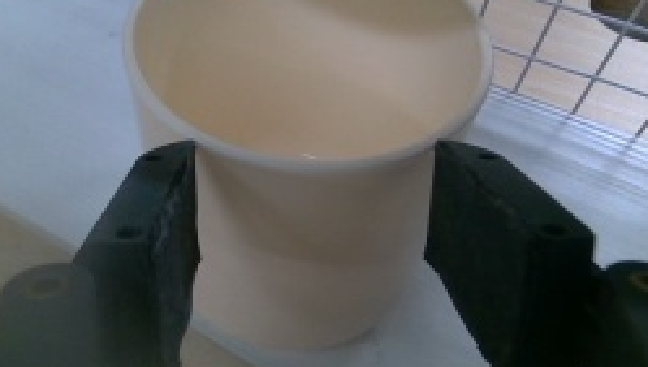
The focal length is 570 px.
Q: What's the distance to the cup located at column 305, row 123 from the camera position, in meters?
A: 0.213 m
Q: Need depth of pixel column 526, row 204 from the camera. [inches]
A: 3.2 in
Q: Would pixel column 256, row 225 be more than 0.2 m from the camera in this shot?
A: no
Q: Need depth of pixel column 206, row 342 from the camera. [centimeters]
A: 18.9 cm
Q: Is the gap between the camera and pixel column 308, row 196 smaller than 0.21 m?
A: yes
